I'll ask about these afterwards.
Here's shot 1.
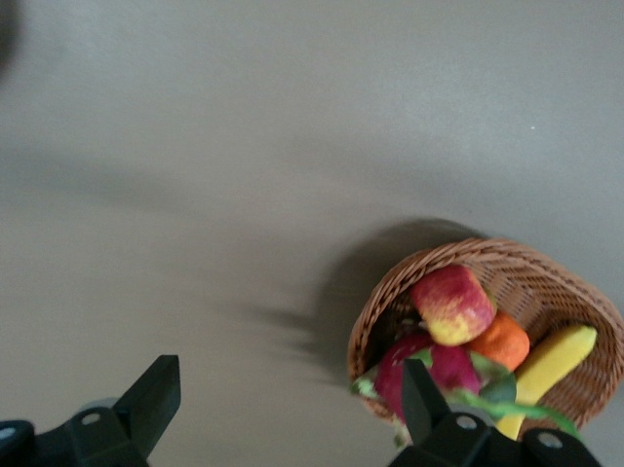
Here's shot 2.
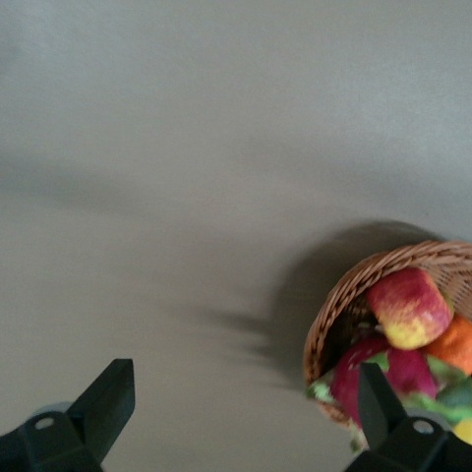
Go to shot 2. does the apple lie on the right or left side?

right

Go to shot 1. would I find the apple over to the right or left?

right

